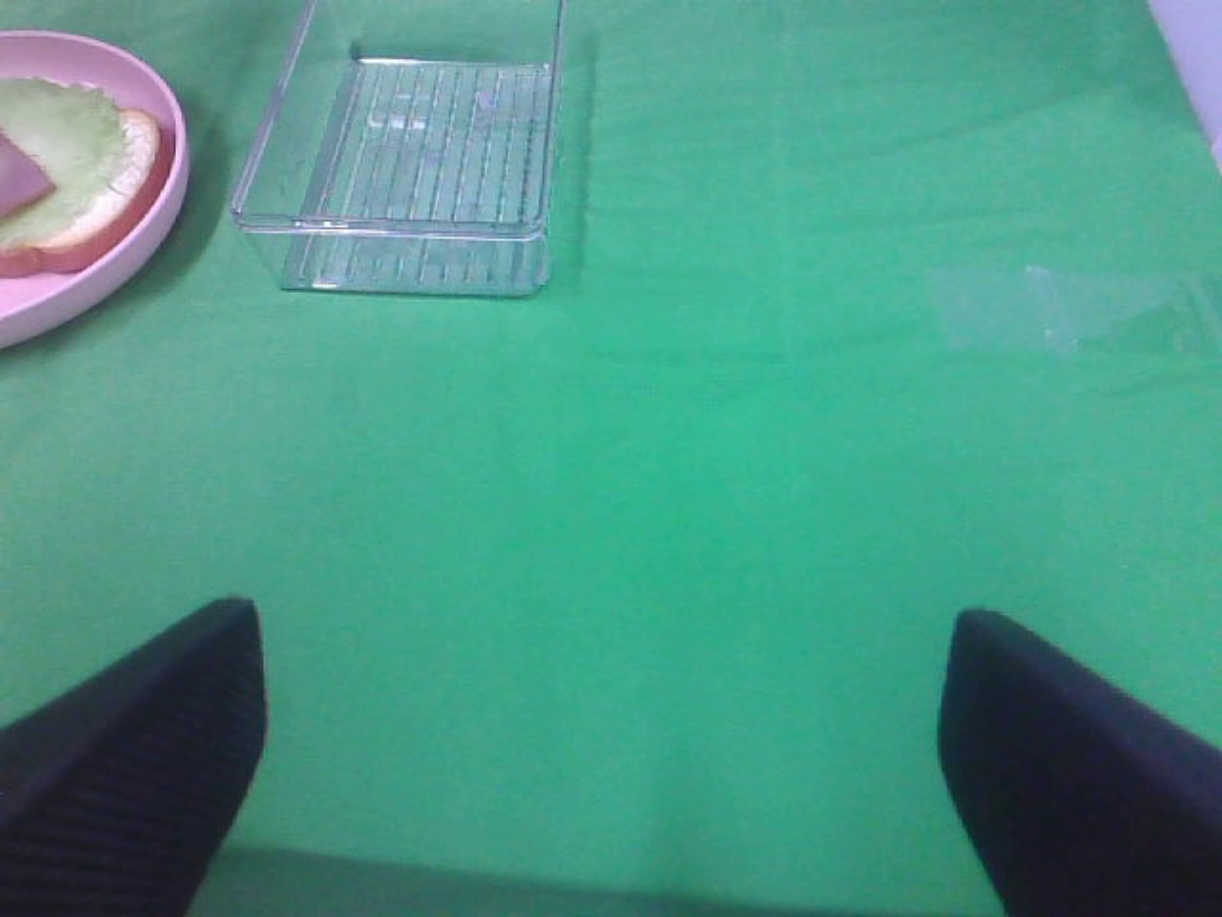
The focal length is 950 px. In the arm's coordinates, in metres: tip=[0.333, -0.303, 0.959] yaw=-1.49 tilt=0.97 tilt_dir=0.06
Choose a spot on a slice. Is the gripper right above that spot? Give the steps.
Slice: at (104, 153)
Where the gripper would land: (576, 915)
Error right in the picture ≈ -0.220 m
Error up in the picture ≈ 0.315 m
Picture right, in the arm's axes = (cos(yaw), sin(yaw)) = (cos(-1.49), sin(-1.49)) = (0.081, -0.997)
Picture up, in the arm's axes = (-sin(yaw), cos(yaw)) = (0.997, 0.081)
Move = error right * picture right + error up * picture up = -0.220 * (0.081, -0.997) + 0.315 * (0.997, 0.081) = (0.296, 0.245) m
New position = tip + move = (0.333, -0.303) + (0.296, 0.245) = (0.629, -0.058) m
Distance to move = sqrt(0.296^2 + 0.245^2) = 0.384 m
Lined up (within 0.02 m)? 0.384 >= 0.02, so no
